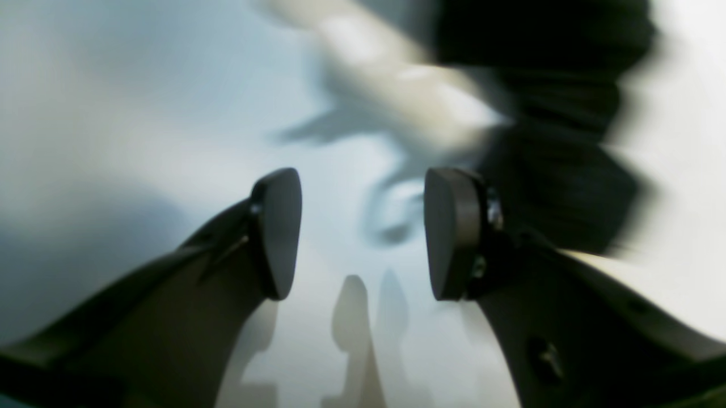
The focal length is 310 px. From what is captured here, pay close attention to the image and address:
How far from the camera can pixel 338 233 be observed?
201 mm

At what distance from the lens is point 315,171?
8.29 inches

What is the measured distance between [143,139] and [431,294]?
0.22 meters

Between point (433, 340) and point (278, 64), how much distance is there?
0.22m

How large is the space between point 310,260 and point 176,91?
0.524 feet

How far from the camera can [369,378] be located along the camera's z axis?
18.1 centimetres

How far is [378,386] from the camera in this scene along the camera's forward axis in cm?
18.0

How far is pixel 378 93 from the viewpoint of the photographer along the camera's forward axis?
220 mm

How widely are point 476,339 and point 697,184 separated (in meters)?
0.18

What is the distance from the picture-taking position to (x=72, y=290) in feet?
0.64

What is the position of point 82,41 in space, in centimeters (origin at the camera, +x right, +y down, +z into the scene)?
(-22.0, -12.8, 23.1)

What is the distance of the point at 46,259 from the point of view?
0.20 metres

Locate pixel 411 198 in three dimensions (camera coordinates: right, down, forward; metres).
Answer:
(0.028, -0.006, 0.204)

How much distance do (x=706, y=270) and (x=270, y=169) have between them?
0.29 metres

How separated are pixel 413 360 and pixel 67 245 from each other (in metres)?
0.24

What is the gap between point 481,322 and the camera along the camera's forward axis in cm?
18.6

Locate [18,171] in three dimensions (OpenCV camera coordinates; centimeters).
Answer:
(-24.6, -2.5, 21.0)

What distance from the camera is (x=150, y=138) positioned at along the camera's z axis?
0.22m
